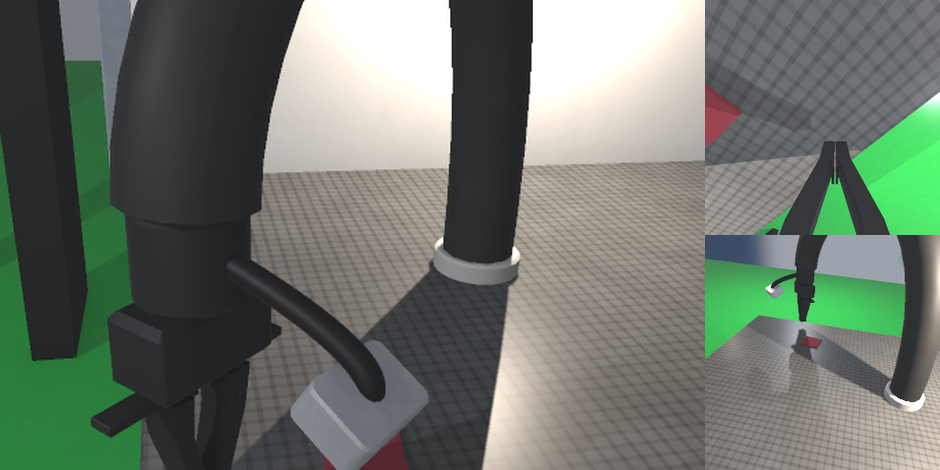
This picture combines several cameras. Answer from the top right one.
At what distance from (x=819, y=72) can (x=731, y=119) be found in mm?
93

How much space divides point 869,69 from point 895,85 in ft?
0.091

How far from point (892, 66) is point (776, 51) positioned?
0.093 metres

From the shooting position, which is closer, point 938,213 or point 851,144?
point 851,144

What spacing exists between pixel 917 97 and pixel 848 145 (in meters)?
0.081

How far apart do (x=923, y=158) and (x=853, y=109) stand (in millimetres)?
1155

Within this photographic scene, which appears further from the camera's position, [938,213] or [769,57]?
[938,213]

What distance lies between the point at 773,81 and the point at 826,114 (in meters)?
0.054

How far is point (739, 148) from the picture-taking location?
180mm

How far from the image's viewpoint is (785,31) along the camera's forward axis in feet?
0.393

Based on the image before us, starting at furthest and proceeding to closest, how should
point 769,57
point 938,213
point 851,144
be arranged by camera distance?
point 938,213
point 851,144
point 769,57

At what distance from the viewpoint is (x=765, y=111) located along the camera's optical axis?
155 millimetres

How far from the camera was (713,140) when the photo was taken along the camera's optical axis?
170 millimetres

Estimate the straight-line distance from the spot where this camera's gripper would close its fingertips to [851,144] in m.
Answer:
0.031

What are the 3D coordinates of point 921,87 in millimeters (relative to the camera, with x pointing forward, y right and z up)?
(133, 87, 26)

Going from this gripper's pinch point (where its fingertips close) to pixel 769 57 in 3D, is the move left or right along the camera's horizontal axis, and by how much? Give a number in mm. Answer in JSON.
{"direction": "left", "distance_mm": 52}

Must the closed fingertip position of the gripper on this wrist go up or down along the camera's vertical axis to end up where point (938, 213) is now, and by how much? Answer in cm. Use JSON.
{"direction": "down", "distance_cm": 84.8}

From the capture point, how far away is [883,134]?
6.29 inches

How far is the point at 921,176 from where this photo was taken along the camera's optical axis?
1.135 metres

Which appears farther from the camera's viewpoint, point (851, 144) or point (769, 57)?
point (851, 144)

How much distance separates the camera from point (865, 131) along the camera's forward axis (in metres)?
0.159

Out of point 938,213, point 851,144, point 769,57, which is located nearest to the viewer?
point 769,57

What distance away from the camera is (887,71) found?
0.128 meters

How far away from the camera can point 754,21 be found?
0.388 feet

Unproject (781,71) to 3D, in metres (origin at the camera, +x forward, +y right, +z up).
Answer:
(0.135, -0.033, 0.037)

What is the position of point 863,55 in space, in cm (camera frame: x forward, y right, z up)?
(12.4, 3.2, 4.9)
